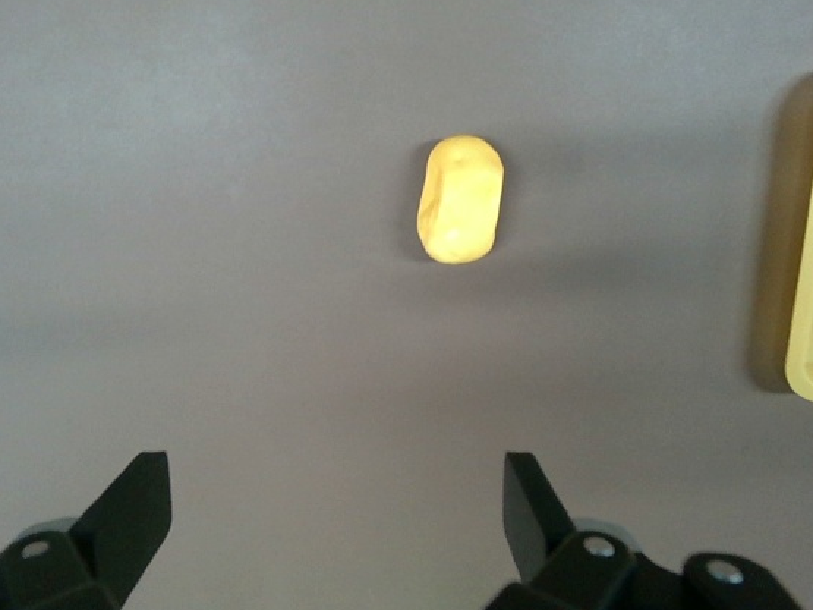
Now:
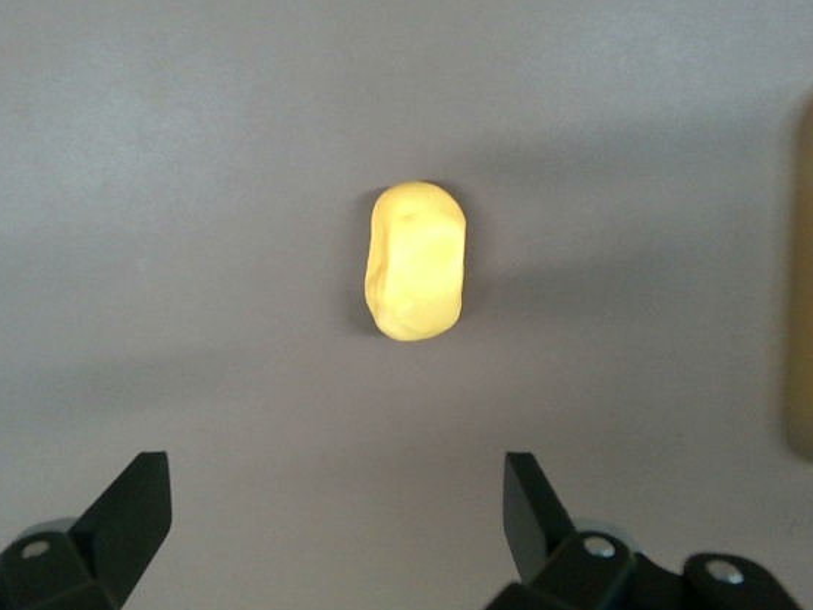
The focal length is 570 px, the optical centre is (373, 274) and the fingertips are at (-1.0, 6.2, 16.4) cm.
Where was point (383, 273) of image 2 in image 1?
[435, 206]
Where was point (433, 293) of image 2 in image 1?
[474, 224]
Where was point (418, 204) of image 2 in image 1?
[468, 152]
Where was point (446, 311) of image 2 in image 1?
[482, 241]
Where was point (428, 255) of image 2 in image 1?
[475, 194]
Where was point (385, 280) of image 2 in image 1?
[437, 212]
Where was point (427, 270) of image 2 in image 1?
[471, 205]
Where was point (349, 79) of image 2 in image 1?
[417, 48]
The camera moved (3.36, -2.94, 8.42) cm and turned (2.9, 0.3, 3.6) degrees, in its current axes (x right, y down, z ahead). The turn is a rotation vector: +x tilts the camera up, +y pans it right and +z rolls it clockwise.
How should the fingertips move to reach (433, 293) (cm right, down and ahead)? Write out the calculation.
Match in image 1: (474, 224)
Lens distortion: small
Without the rotation = (474, 224) rotated by (-2.9, -0.3, -3.6) degrees = (468, 247)
Shift in y = 247 - 293 = -46 px
Pixels from centre = 247 - 274 = -27 px
Depth = (focal length * move down - pixels from centre * move ahead) / shift = (570 * (-2.94) - (-27) * 8.42) / (-46) = (-1675.8 - (-227.34)) / (-46) = -1448.46 / (-46) = 31.5 cm
Right of the camera = (x - centre x) * depth / focal length = (433 - 373) * 31.5 / 570 = 3.3 cm
Down from the camera = (y - centre y) * depth / focal length = (293 - 274) * 31.5 / 570 = 1.1 cm
Offset = (right, down, depth) - fingertips = (3.3, 1.1, 31.5) - (-1.0, 6.2, 16.4) = (4.3, -5.1, 15.1) cm
Between the fingers? no
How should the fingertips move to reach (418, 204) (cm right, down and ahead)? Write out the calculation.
Match in image 1: (468, 152)
Lens distortion: small
Without the rotation = (468, 152) rotated by (-2.9, -0.3, -3.6) degrees = (457, 176)
Shift in x = 457 - 418 = 39 px
Pixels from centre = 457 - 373 = 84 px
Depth = (focal length * move right - pixels from centre * move ahead) / shift = (570 * 3.36 - 84 * 8.42) / 39 = (1915.2 - 707.28) / 39 = 1207.92 / 39 = 31.0 cm
Right of the camera = (x - centre x) * depth / focal length = (418 - 373) * 31.0 / 570 = 2.4 cm
Down from the camera = (y - centre y) * depth / focal length = (204 - 274) * 31.0 / 570 = -3.8 cm
Offset = (right, down, depth) - fingertips = (2.4, -3.8, 31.0) - (-1.0, 6.2, 16.4) = (3.4, -10.0, 14.6) cm
Between the fingers? no
